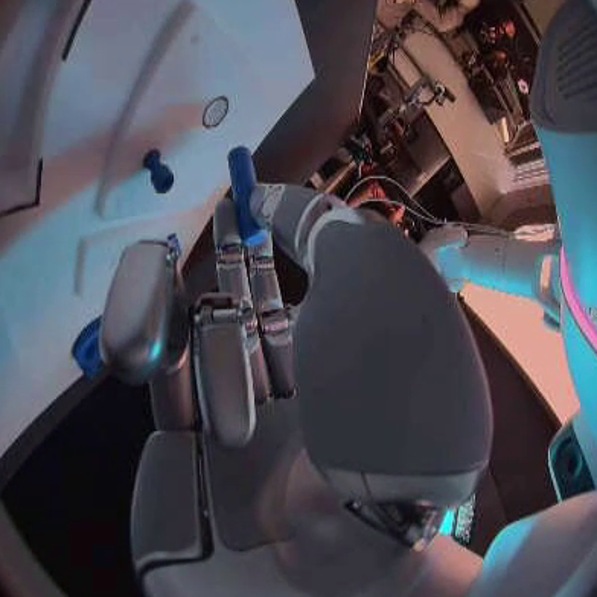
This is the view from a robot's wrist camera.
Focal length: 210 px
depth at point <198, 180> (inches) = 6.4
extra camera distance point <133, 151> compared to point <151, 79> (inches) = 0.8
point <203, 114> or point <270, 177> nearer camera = point <203, 114>
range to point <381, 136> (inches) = 17.8
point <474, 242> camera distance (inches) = 12.7
